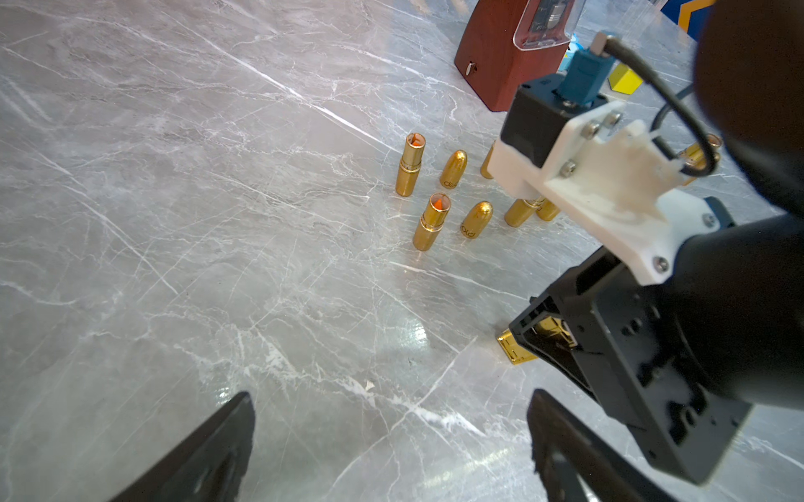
Input: What advance is still needed to bring the fingertips level with the bullet-shaped gold cap at x=478, y=216, in millimetres?
Output: 162
Input: In the left-right direction, how far is the bullet-shaped gold cap at x=478, y=216 from the fingers, in millimetres? Use signs: + is left.
Output: -73
